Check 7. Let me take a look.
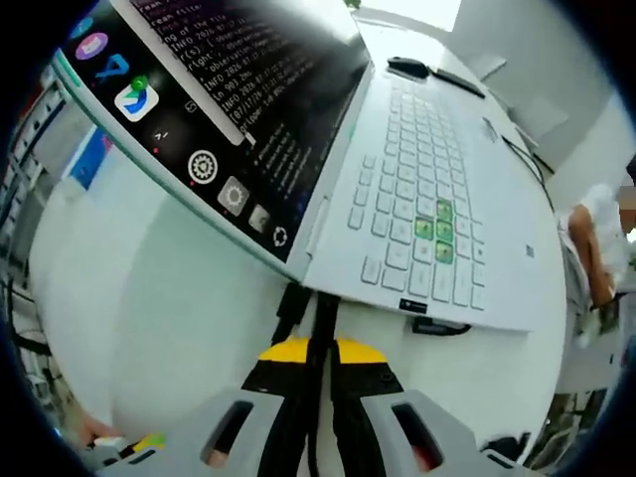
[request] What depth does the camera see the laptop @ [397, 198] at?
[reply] The distance between the lens and the laptop @ [397, 198] is 147 millimetres.
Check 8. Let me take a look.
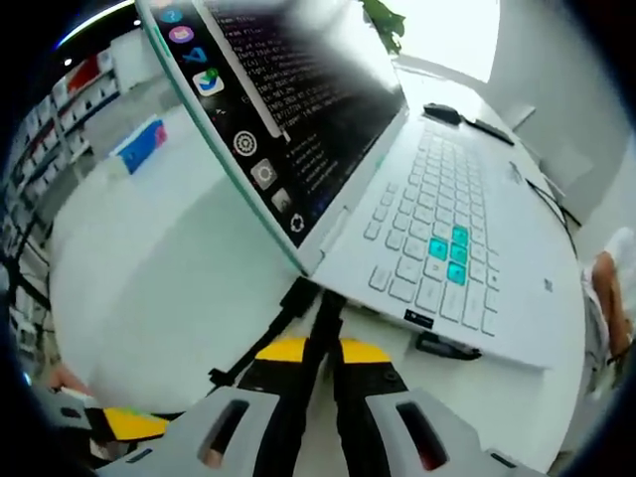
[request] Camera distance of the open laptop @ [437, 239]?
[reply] The camera is separated from the open laptop @ [437, 239] by 143 millimetres.
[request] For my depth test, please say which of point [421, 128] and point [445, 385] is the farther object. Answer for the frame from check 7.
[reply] Between point [421, 128] and point [445, 385], the one lying at greater depth is point [421, 128].
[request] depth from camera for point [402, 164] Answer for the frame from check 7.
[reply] The camera sees point [402, 164] at a depth of 164 millimetres.
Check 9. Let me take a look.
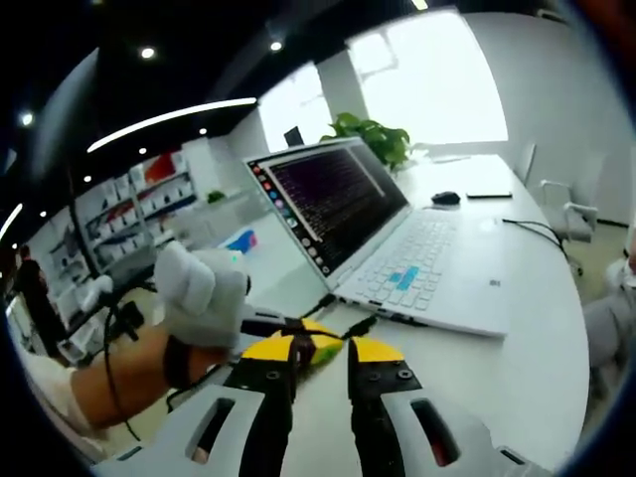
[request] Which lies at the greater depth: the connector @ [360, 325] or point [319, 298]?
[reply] Between the connector @ [360, 325] and point [319, 298], the object deeper in the scene is point [319, 298].
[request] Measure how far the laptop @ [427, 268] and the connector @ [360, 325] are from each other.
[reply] The laptop @ [427, 268] and the connector @ [360, 325] sit about 131 millimetres from each other.
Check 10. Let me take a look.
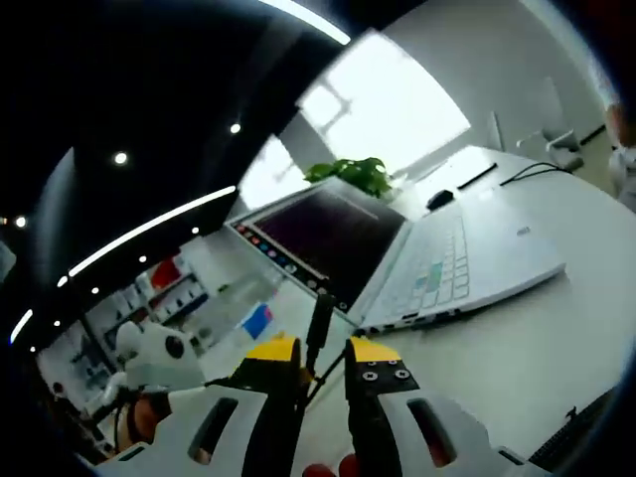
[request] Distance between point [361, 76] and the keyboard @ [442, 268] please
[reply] Straight-line distance, point [361, 76] to the keyboard @ [442, 268]: 2883 millimetres.
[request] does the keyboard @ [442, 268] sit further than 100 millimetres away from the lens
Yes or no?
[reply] Yes
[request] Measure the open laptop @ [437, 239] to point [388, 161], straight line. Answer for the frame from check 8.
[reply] The real-world distance between the open laptop @ [437, 239] and point [388, 161] is approximately 101 millimetres.
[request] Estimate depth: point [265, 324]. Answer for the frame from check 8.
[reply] The z-distance from the camera to point [265, 324] is 127 millimetres.
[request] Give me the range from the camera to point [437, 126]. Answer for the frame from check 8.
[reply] Point [437, 126] is at a depth of 281 millimetres.
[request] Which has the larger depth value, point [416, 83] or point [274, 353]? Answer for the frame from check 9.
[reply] Between point [416, 83] and point [274, 353], the more distant from the lens is point [416, 83].
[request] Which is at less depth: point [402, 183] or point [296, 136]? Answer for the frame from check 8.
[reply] Of point [402, 183] and point [296, 136], the shallower in depth is point [296, 136].
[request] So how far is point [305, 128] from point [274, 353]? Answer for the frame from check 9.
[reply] Going straight from point [305, 128] to point [274, 353] covers 3774 millimetres.
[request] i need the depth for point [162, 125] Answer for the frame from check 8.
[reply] Point [162, 125] sits 302 millimetres from the camera.
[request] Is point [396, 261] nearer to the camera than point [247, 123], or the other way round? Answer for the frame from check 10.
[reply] For point [247, 123] versus point [396, 261], closer to the camera is point [396, 261].
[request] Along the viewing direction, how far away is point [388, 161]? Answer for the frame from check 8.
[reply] Measured from the camera, point [388, 161] is 201 millimetres away.
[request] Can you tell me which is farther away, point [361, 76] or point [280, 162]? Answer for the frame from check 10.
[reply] Of point [361, 76] and point [280, 162], the one with the larger depth is point [280, 162].
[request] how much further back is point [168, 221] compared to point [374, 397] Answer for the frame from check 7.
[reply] The offset in depth of point [168, 221] relative to point [374, 397] is 96 millimetres.
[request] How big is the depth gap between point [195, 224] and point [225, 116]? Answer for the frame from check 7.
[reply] Point [195, 224] is farther from the camera than point [225, 116] by 91 millimetres.
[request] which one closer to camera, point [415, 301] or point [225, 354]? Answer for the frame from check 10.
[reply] Out of point [415, 301] and point [225, 354], closest to the camera is point [415, 301].
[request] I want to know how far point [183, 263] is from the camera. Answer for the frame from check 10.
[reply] The distance between the lens and point [183, 263] is 4138 millimetres.
